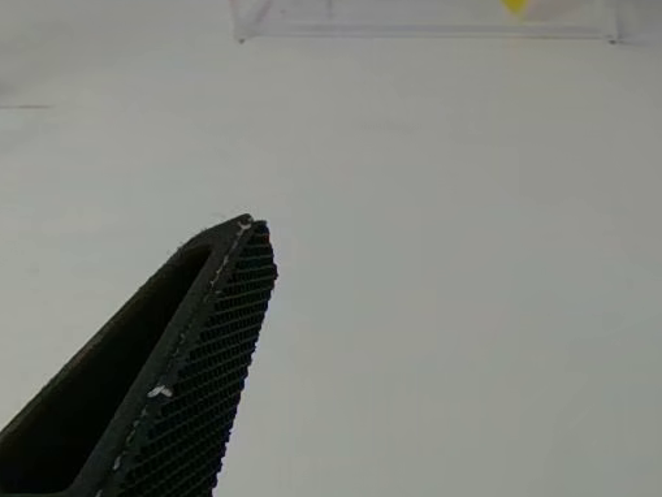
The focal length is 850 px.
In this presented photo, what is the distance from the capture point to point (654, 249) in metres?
0.34

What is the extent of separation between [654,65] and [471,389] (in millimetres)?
275

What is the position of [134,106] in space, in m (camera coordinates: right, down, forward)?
(-0.101, -0.076, 0.492)

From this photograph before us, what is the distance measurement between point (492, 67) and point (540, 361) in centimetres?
24.3

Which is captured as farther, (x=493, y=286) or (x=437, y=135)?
(x=437, y=135)

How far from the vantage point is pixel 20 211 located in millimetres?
419

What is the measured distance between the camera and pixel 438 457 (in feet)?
0.88

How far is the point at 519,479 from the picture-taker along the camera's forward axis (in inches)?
10.09

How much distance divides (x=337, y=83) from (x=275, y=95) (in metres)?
0.04

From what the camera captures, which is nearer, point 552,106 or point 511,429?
point 511,429

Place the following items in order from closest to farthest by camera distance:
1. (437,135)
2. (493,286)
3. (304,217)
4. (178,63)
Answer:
(493,286) < (304,217) < (437,135) < (178,63)

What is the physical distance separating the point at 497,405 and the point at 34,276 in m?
0.20

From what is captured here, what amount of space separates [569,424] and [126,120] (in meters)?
0.30

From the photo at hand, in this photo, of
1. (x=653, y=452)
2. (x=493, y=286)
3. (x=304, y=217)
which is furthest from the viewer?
(x=304, y=217)

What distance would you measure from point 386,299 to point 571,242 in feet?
0.27

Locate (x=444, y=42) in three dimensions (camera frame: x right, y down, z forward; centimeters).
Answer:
(7.0, -12.6, 52.0)

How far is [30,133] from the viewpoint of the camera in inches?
18.85

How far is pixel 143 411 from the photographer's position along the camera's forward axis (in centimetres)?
9.2

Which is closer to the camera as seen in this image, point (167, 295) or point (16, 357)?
point (167, 295)

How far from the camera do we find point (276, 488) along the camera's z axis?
27.0 cm

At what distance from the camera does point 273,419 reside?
29.4 cm

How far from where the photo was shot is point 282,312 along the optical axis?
336 millimetres

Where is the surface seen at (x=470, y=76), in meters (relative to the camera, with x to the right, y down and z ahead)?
(0.080, -0.098, 0.481)
